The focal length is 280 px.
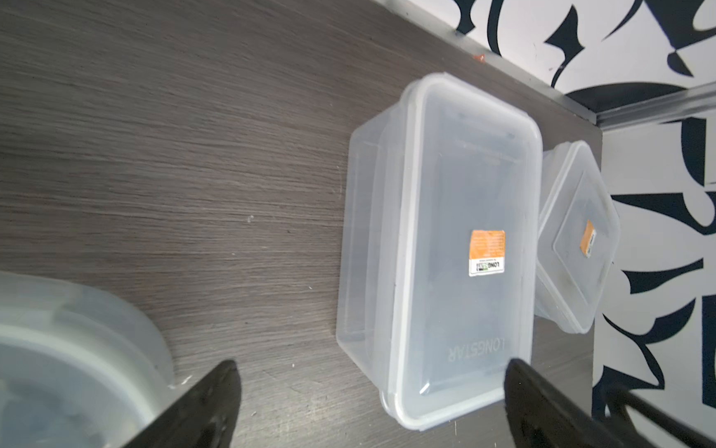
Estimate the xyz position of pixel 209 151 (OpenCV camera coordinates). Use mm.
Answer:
(-111, -51, 211)

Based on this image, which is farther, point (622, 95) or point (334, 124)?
point (622, 95)

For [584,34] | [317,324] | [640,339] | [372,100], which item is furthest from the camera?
[640,339]

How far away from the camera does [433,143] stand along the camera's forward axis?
0.548 ft

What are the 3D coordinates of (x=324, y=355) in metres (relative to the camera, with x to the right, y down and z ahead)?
(-0.030, 0.112, 0.257)

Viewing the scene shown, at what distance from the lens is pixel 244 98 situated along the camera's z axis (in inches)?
8.75

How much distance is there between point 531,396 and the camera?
79mm

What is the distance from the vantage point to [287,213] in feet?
0.785

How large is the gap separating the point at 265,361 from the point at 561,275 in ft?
1.067

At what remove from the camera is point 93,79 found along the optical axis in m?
0.179

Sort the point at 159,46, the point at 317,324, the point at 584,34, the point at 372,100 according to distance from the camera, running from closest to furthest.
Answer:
the point at 159,46, the point at 317,324, the point at 372,100, the point at 584,34

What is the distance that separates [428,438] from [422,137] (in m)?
0.323

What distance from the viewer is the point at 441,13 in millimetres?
337

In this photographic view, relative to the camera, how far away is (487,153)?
0.639ft

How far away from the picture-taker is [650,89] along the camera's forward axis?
0.460 m

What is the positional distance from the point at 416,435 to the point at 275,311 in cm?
21.6

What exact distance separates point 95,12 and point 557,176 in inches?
16.93

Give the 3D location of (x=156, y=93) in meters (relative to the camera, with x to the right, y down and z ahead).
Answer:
(-0.139, -0.085, 0.195)

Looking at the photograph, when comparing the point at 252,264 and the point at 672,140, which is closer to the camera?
the point at 252,264

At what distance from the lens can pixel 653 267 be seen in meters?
0.496

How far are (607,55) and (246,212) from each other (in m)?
0.536

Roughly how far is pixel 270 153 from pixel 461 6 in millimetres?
293

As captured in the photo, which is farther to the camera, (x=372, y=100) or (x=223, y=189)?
(x=372, y=100)
